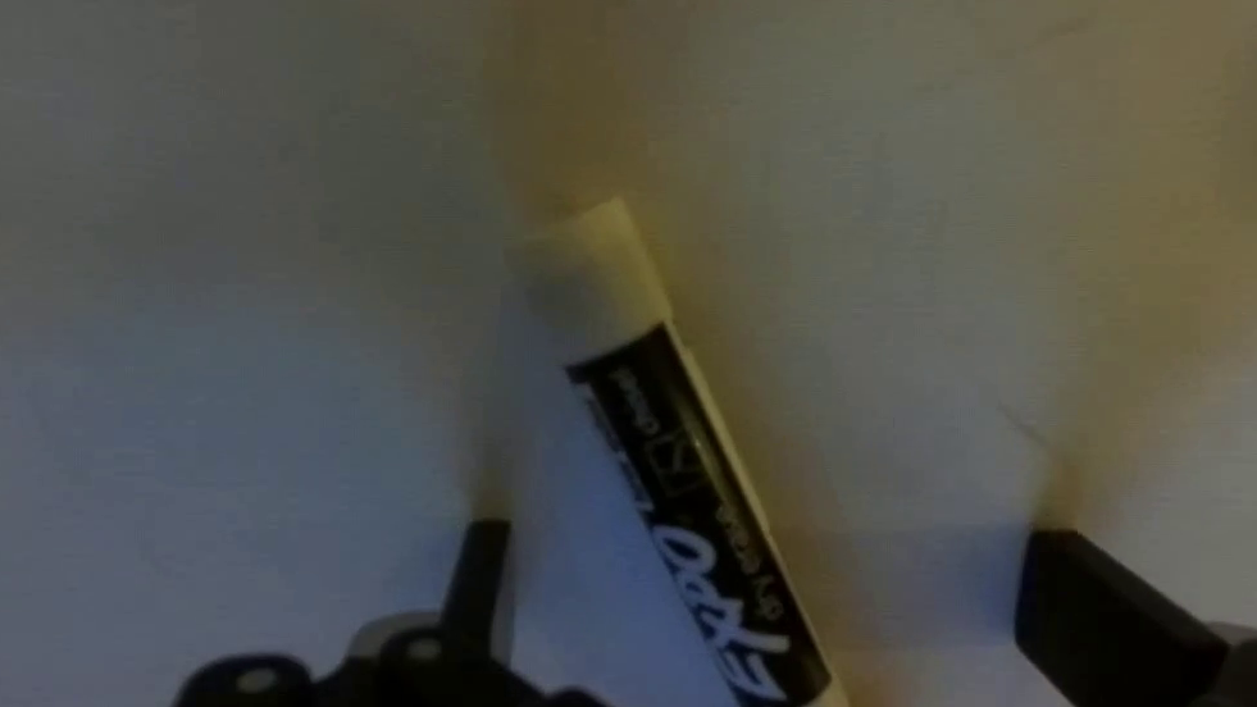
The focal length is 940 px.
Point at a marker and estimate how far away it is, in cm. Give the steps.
Position in the image: (582, 261)
Endpoints: (643, 516), (742, 469)
Apparent span = √((742 - 643)² + (516 - 469)²) = 110 px
True span ≈ 1.6 cm
Depth = focal length · true span / apparent span = 940 · 1.6 / 110 = 13.7 cm
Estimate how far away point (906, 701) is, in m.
0.164
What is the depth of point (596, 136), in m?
0.140
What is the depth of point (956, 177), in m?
0.139
